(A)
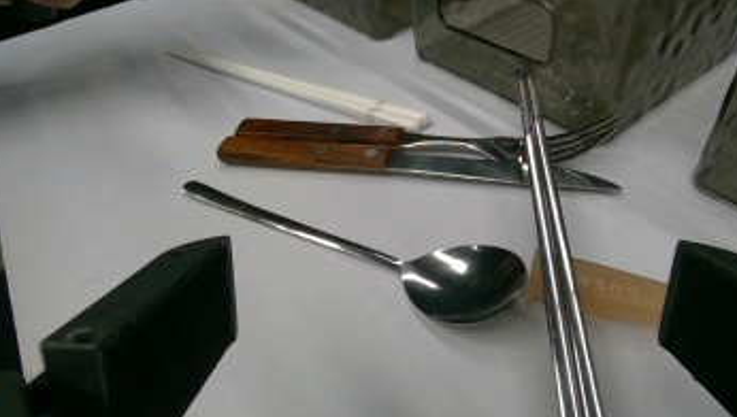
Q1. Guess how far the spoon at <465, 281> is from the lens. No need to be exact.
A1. 16 cm

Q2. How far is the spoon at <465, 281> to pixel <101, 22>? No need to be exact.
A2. 48 cm

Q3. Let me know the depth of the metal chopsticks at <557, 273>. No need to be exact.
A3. 15 cm

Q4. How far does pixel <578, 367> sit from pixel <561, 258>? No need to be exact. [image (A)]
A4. 4 cm

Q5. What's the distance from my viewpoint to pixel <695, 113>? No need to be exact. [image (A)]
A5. 23 cm

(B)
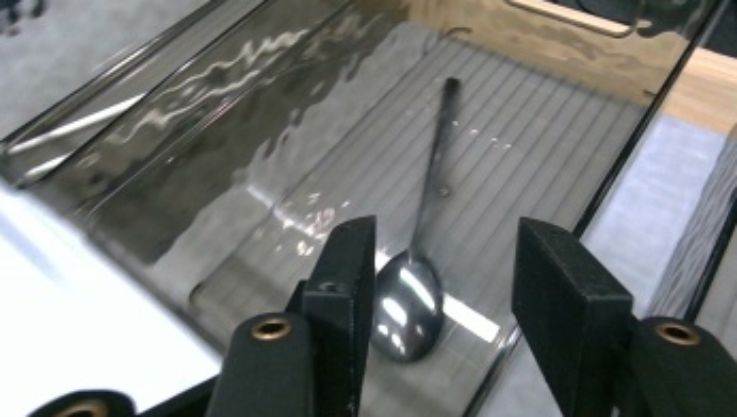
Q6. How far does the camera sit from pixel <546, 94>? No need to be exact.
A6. 28 cm

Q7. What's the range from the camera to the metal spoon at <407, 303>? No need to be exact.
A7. 21 cm

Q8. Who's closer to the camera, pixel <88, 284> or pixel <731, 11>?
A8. pixel <88, 284>

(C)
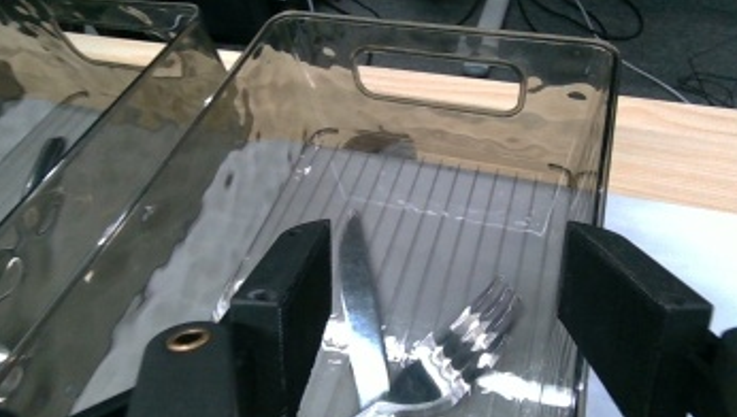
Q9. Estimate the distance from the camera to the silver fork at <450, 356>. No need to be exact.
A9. 19 cm

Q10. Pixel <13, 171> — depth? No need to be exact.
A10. 30 cm

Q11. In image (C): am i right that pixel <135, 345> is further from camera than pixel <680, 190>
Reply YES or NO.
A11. NO

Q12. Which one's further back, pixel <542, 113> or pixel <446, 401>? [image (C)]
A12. pixel <542, 113>

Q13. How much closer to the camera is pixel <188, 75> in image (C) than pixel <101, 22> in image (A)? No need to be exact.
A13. 24 cm

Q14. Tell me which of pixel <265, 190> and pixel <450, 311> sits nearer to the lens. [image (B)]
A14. pixel <450, 311>

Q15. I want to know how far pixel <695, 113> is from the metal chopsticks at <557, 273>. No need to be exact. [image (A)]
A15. 15 cm

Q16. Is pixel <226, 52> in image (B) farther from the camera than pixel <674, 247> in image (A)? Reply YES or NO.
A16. YES

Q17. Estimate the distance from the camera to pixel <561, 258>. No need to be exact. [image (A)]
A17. 15 cm

